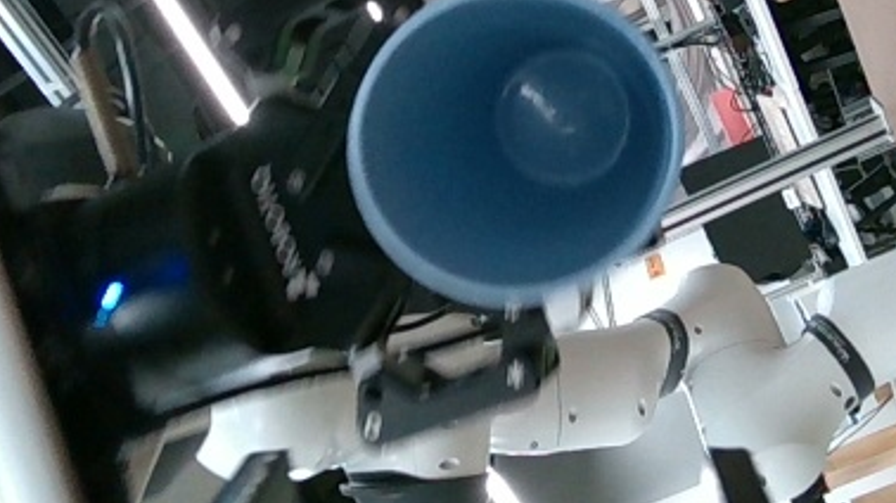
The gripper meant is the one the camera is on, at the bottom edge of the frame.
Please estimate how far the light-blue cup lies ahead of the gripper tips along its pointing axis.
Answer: 0.069 metres.
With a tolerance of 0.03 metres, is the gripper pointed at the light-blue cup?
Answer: Nope.
